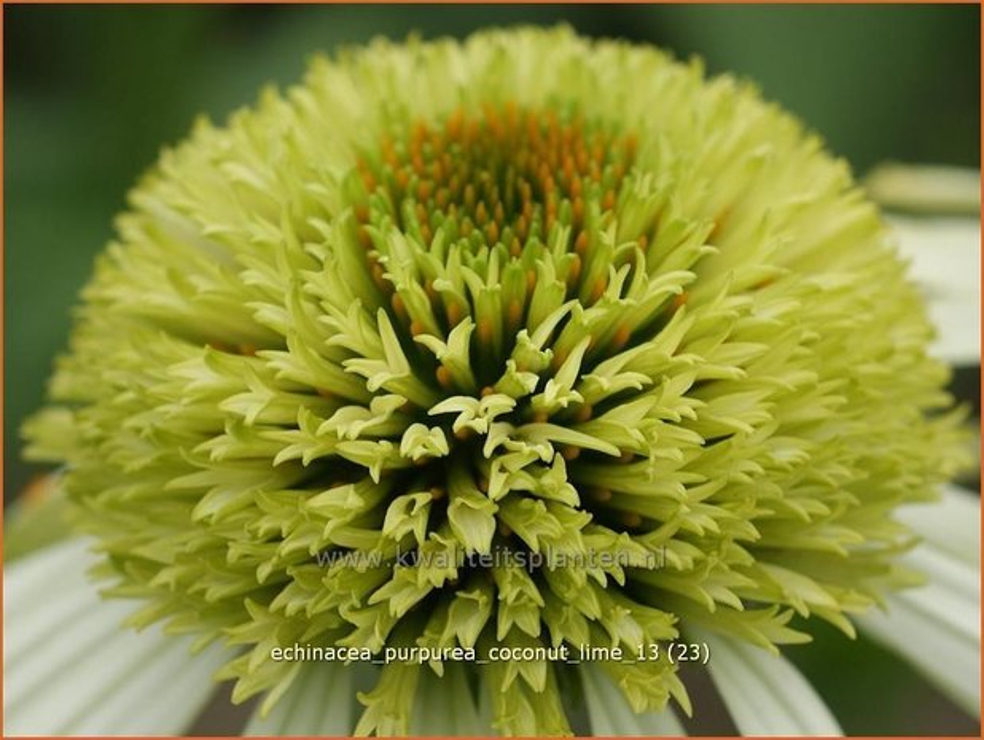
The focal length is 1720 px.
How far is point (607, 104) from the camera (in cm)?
11.5
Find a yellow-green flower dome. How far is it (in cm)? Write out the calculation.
Position in the image: (499, 373)
Edge pixels: (53, 385), (938, 366)
Size in the image = √((938 − 53)² + (385 − 366)²) = 885 px
Physical size ≈ 5.2 cm
Distance = focal length × physical size ÷ size in the image = 1720 × 5.2 ÷ 885 = 10.1 cm
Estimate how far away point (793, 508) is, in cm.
9.9
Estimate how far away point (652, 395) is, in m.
0.097
